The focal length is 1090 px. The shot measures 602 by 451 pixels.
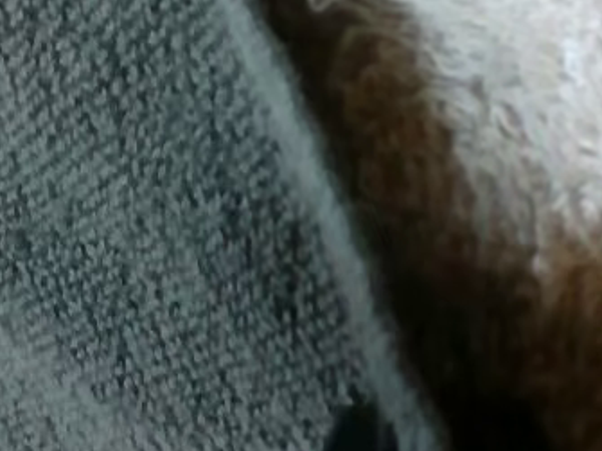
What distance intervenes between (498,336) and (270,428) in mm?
35

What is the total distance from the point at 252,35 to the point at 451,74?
0.077 ft

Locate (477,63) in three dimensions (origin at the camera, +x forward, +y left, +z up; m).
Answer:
(0.121, -0.020, 0.018)

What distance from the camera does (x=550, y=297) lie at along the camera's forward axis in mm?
123

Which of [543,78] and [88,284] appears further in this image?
[88,284]

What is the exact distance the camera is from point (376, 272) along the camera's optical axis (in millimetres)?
121

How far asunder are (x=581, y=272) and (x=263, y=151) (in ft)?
0.130

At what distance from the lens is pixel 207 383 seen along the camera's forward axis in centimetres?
14.7

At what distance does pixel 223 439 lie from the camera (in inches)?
5.80

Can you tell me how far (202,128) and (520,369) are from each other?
0.158 feet

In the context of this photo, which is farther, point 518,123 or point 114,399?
point 114,399

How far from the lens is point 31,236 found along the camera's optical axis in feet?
0.528

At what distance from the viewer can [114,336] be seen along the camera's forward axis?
156 millimetres

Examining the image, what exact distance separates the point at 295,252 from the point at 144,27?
0.034 m

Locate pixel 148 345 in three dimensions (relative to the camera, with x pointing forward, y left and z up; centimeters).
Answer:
(15.2, 2.1, -1.7)

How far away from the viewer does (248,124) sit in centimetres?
13.1

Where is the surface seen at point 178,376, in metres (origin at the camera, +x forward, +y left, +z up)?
(0.150, 0.017, -0.021)

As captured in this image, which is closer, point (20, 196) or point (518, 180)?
point (518, 180)

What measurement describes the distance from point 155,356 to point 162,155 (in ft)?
0.096

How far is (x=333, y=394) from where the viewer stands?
131mm

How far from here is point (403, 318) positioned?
11.9 centimetres
